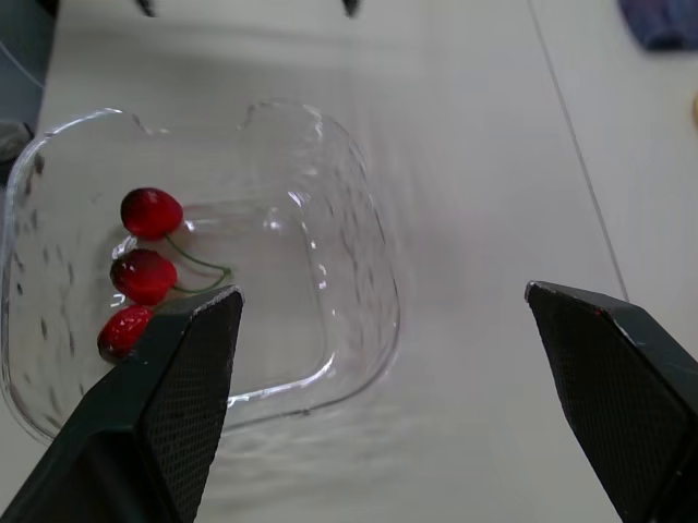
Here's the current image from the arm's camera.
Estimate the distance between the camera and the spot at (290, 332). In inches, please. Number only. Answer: 9.6
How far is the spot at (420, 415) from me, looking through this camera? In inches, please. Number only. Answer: 9.3
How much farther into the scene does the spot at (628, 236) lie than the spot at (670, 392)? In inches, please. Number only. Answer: 10.1
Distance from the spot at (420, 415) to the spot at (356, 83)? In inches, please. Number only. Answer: 9.3
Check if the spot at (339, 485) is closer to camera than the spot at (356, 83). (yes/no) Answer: Yes.
